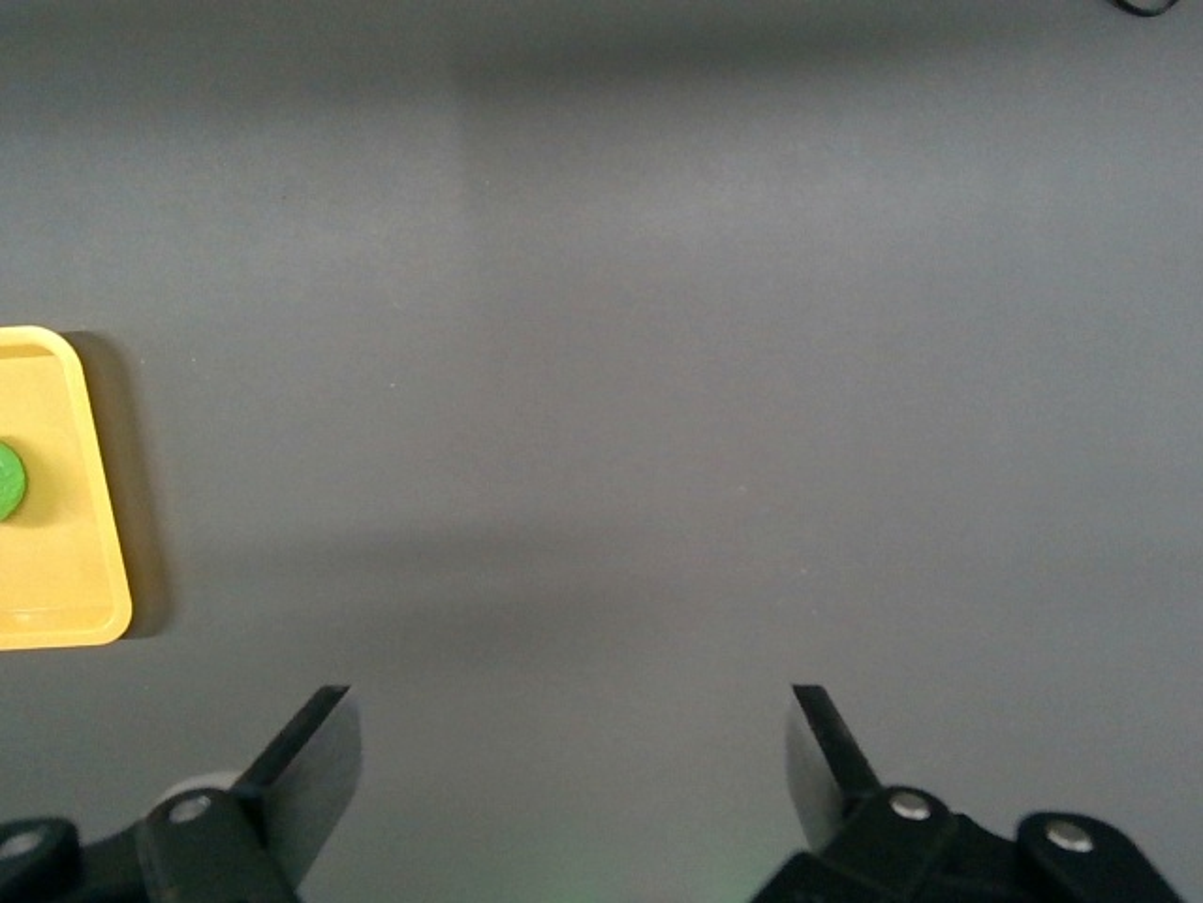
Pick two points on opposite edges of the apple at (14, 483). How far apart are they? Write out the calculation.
Real size ~ 5.1 cm
Edges: (14, 450), (14, 512)
Apparent size = 512 - 450 = 62 px
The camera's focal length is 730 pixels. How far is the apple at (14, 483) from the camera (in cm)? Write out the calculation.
Depth = focal length * real size / apparent size = 730 * 5.1 / 62 = 60.0 cm
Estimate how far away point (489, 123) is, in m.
0.54
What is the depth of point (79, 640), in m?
0.61
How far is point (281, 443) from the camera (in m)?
0.59
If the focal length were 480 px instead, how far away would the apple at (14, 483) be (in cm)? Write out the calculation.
Depth = focal length * real size / apparent size = 480 * 5.1 / 62 = 39.5 cm
